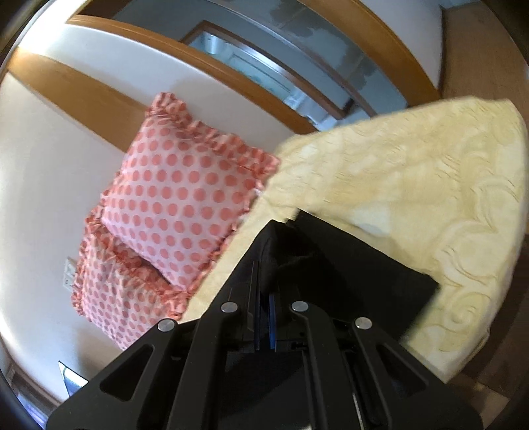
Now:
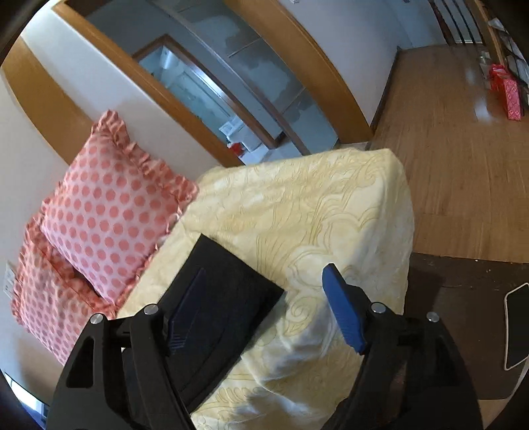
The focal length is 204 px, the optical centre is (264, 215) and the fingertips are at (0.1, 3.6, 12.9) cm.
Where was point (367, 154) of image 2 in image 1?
[493, 105]
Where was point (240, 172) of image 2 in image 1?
[334, 134]
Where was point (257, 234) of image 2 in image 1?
[387, 205]
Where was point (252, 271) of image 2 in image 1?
[391, 259]
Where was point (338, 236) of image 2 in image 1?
[497, 206]
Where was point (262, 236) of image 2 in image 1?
[396, 207]
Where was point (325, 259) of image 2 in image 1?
[490, 239]
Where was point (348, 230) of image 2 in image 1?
[507, 199]
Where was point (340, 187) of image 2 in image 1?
[480, 143]
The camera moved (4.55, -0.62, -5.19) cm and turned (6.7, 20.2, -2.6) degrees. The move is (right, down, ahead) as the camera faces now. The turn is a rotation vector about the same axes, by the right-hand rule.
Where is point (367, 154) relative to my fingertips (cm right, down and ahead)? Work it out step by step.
Same point in image 1: (493, 105)
Lens distortion: too large to triangulate
Estimated depth ≈ 16.9 cm
Right of the camera ≈ 9.7 cm
Down from the camera ≈ -5.8 cm
Offset = (right, down, depth) - fingertips = (9.7, -5.8, 16.9) - (0.1, 3.6, 12.9) = (9.6, -9.4, 4.0) cm
Between the fingers? no
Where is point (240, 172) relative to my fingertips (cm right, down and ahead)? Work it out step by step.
Same point in image 1: (334, 134)
Lens distortion: too large to triangulate
Estimated depth ≈ 34.4 cm
Right of the camera ≈ -4.0 cm
Down from the camera ≈ -7.4 cm
Offset = (right, down, depth) - fingertips = (-4.0, -7.4, 34.4) - (0.1, 3.6, 12.9) = (-4.1, -11.0, 21.5) cm
Between the fingers? no
